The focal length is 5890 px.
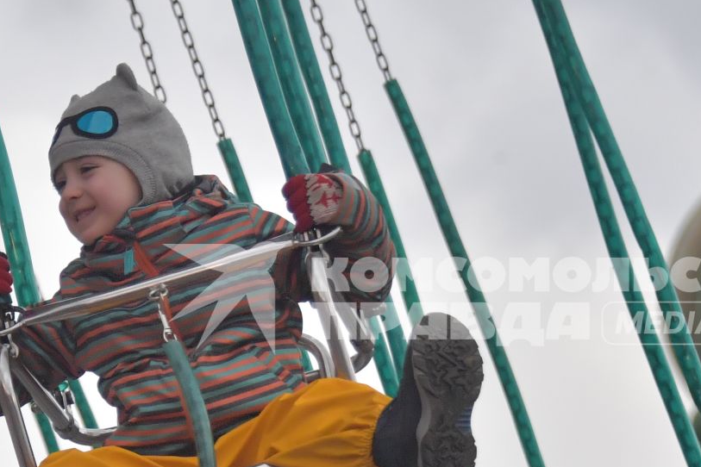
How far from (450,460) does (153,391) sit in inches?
37.6

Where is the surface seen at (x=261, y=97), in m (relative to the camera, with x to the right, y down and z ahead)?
(-0.22, -0.33, 14.49)

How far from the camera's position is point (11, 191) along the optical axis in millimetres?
15097

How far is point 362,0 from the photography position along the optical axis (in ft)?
50.0

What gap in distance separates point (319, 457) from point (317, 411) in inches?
4.0

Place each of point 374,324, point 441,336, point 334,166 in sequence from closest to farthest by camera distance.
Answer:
point 441,336 → point 334,166 → point 374,324

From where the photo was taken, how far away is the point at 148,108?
12541 mm

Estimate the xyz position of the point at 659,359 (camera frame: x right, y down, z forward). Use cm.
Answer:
(74, 30, 1413)

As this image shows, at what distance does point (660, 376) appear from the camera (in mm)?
14069

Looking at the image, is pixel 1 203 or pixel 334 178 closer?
pixel 334 178

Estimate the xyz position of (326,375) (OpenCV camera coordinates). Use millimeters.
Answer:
(-52, 304, 12619)

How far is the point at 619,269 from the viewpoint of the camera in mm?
15480

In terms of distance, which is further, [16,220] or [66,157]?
[16,220]

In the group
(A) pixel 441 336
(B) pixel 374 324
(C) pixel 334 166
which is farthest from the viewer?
(B) pixel 374 324

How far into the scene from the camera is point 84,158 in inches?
488

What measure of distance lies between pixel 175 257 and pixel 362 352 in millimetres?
465

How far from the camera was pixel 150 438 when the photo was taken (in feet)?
39.0

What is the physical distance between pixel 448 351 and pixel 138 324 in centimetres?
114

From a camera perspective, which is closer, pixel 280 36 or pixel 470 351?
pixel 470 351

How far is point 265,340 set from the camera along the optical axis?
39.8 ft

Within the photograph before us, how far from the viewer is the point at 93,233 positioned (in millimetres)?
12392

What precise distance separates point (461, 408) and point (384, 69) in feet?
19.2

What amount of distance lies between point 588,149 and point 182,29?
1.31 meters
